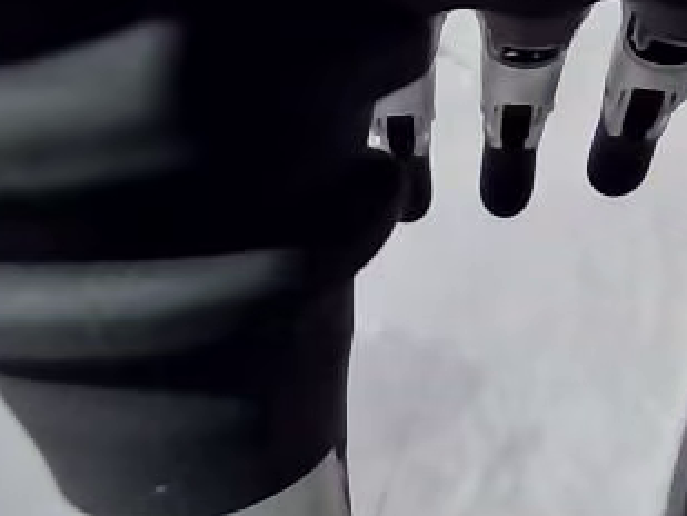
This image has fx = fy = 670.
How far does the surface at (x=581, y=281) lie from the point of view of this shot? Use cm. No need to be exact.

40 cm, roughly.

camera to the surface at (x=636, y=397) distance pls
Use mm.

Approximately 468 mm.

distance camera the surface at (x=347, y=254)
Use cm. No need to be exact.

I'd say 6 cm.

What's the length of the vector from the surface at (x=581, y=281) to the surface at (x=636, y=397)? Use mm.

The distance is about 131 mm.

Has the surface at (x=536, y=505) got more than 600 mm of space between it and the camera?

no

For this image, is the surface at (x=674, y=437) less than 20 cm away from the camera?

no

